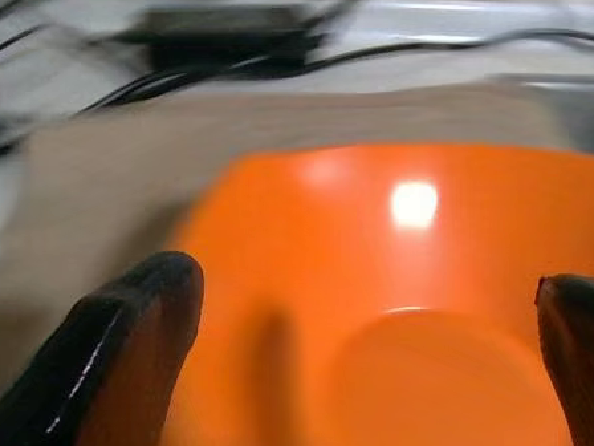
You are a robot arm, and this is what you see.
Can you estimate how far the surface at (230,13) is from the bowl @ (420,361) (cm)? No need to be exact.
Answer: approximately 31 cm
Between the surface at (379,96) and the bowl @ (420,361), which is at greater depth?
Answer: the surface at (379,96)
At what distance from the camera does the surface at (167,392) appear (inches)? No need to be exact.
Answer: approximately 4 in
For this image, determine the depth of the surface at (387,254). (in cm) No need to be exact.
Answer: approximately 21 cm
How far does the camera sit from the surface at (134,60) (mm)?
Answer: approximately 399 mm
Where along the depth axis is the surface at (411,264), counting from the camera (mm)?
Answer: approximately 213 mm
